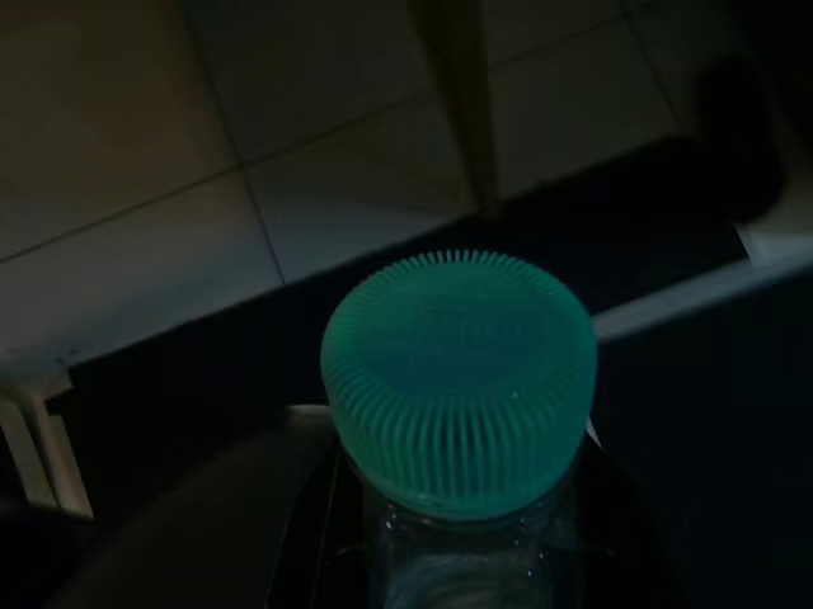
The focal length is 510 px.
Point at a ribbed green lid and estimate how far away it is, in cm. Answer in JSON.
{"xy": [459, 355], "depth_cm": 6.7}
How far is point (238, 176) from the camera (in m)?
0.661
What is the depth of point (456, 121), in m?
0.403
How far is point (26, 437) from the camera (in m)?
0.640
